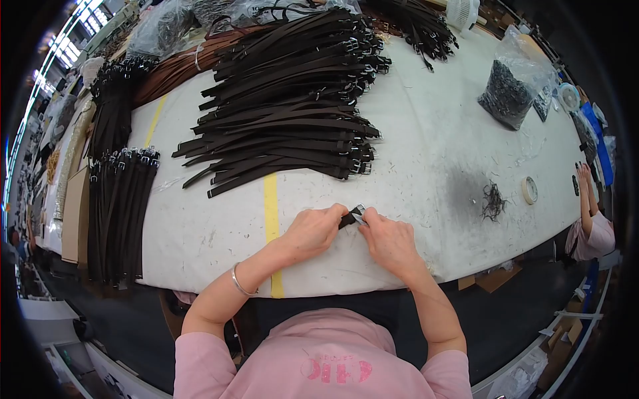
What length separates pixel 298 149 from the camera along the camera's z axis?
35.6cm

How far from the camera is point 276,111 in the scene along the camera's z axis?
0.357 m

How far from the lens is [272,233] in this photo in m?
0.345

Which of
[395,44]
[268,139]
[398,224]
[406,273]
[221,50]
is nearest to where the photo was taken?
[406,273]

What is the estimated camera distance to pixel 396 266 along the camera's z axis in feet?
0.878

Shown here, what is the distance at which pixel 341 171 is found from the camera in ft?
1.164

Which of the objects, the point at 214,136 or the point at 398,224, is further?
the point at 214,136

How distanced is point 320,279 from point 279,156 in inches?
9.05

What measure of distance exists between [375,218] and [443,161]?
243 mm

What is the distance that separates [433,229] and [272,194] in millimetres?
315

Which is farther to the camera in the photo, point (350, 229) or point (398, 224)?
point (350, 229)

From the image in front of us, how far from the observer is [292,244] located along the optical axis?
0.278 m

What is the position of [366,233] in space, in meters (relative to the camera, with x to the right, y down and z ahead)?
(0.081, 0.049, 0.320)

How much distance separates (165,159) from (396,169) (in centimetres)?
51.2

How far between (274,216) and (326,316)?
0.245m

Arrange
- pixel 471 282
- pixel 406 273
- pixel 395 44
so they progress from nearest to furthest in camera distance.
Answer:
pixel 406 273 → pixel 395 44 → pixel 471 282

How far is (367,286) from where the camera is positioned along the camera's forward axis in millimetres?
328

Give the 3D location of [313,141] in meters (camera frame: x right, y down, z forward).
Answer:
(-0.005, -0.110, 0.354)

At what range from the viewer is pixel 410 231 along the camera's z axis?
0.293m

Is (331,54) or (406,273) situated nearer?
(406,273)

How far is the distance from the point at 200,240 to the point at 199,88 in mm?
405

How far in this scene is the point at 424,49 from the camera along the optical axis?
445 millimetres

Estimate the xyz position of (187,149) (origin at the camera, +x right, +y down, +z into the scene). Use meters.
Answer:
(-0.289, -0.119, 0.381)
